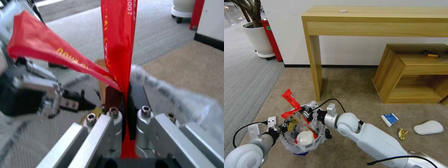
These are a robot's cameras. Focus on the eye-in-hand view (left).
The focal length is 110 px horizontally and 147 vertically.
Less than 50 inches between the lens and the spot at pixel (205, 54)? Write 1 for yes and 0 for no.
1
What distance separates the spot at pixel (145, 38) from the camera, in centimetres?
around 120.6 centimetres
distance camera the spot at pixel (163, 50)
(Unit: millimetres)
around 993 millimetres
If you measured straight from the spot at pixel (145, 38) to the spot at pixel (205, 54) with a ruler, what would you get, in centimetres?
around 53.8 centimetres
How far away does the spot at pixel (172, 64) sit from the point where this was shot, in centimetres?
around 84.2 centimetres
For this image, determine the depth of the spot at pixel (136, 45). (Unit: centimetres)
around 112.0 centimetres
